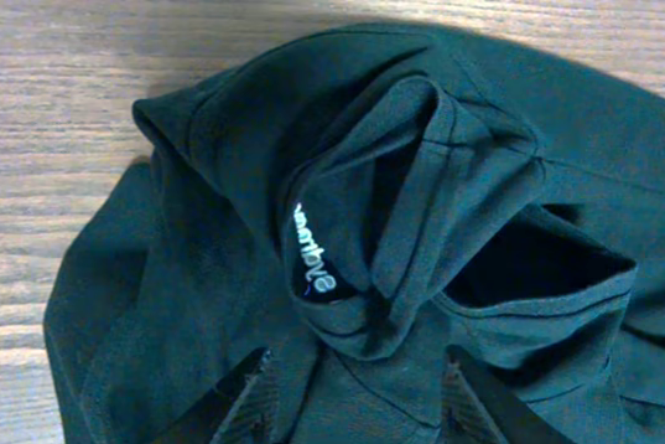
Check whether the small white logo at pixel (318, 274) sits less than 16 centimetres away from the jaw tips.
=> Yes.
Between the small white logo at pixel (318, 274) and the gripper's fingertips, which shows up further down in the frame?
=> The gripper's fingertips.
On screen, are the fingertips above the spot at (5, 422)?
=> Yes.
